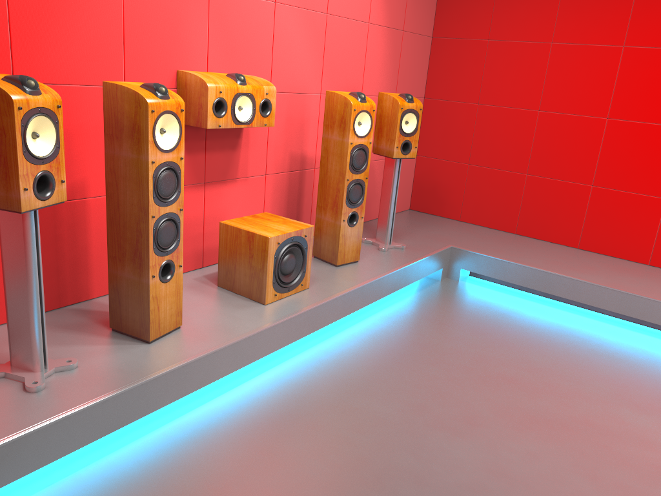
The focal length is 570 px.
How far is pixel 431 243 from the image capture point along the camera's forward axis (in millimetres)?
4246

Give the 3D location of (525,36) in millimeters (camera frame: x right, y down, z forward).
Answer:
(1502, -1627, 4405)

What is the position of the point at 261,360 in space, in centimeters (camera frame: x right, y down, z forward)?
(-35, 56, 285)

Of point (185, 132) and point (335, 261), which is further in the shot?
point (335, 261)

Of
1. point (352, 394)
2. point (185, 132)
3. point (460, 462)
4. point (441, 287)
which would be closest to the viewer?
point (460, 462)

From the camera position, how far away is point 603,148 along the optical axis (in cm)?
423

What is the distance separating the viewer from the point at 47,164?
6.17 feet

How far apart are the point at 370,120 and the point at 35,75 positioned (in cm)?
180

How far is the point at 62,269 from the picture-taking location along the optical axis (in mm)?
2609

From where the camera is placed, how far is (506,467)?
2.22m

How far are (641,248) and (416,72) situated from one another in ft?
7.30

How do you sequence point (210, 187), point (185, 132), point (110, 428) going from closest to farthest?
1. point (110, 428)
2. point (185, 132)
3. point (210, 187)

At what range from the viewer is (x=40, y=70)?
232 cm

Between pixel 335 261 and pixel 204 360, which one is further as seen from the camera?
pixel 335 261

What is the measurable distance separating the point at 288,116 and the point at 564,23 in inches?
88.3

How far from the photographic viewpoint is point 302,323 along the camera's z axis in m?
2.88

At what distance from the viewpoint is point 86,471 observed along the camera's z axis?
200 centimetres

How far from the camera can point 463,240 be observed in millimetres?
4410

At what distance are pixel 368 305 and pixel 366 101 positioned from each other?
1.26 meters

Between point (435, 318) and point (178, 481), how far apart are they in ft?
6.52

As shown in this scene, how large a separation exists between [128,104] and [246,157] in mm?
1273

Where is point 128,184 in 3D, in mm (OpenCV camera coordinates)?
(-792, -249, 2240)

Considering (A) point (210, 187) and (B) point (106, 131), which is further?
(A) point (210, 187)
